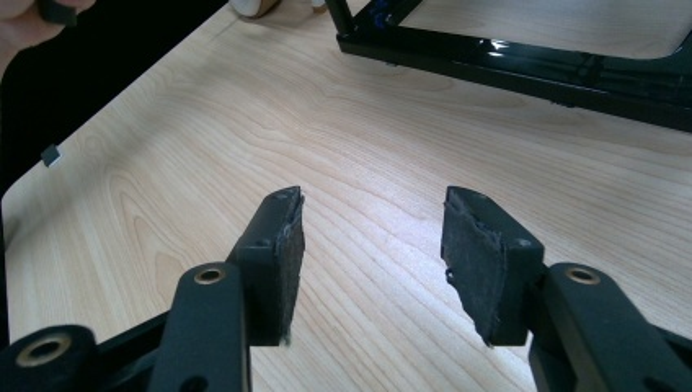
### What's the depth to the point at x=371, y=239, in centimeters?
19.7 centimeters

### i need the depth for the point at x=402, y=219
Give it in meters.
0.197 meters

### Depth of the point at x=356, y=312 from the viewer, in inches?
6.9 inches

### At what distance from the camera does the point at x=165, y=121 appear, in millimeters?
378 millimeters

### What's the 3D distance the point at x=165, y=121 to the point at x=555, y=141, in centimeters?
36.2 centimeters

